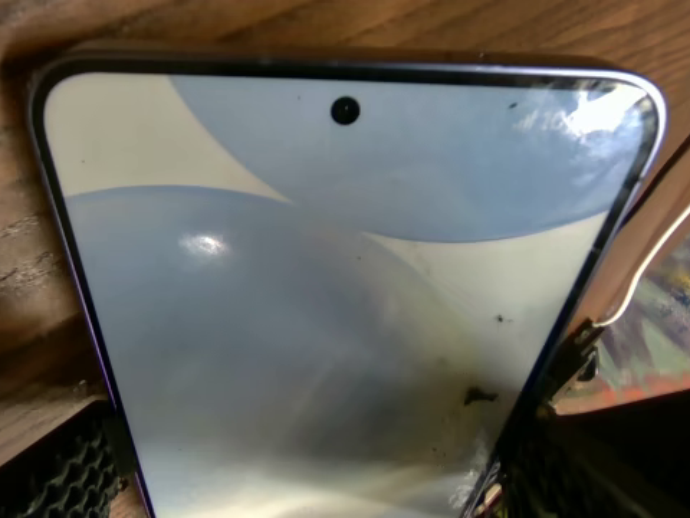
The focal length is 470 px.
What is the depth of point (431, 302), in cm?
7.1
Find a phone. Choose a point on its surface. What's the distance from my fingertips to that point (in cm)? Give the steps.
Where the fingertips would meet: at (288, 425), depth ≈ 9.5 cm
Phone: at (338, 216), depth ≈ 6.3 cm
Forward = object depth - fingertip depth = 6.3 - 9.5 = -3.2 cm
Right of the fingertips ≈ 0.7 cm
Down from the fingertips ≈ -4.0 cm
Total distance = √(forward² + right² + down²) = √((-3.2)² + 0.7² + (-4.0)²) = 5.2 cm
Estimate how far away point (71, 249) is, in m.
0.067
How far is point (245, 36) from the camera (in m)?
0.078
